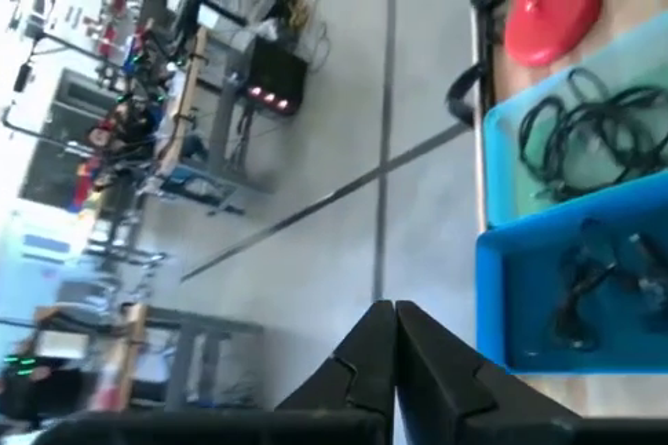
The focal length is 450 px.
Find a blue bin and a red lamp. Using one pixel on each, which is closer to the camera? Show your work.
Blue bin: pixel (659, 208), depth ≈ 48.1 cm
Red lamp: pixel (548, 26), depth ≈ 65.1 cm
Comparison: 48.1 < 65.1
Closer: blue bin
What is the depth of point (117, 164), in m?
3.764
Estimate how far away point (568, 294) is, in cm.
53.1
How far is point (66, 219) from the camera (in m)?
4.284
